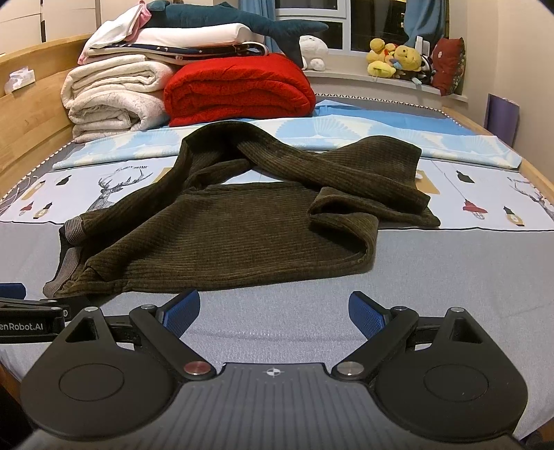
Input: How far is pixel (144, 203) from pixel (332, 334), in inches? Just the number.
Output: 13.6
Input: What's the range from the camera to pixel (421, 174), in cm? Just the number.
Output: 54.6
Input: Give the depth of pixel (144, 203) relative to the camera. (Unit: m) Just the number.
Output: 0.387
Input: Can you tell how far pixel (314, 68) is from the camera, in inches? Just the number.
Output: 45.9
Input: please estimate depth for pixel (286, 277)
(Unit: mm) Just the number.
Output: 322
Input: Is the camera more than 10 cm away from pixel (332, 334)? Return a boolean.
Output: true
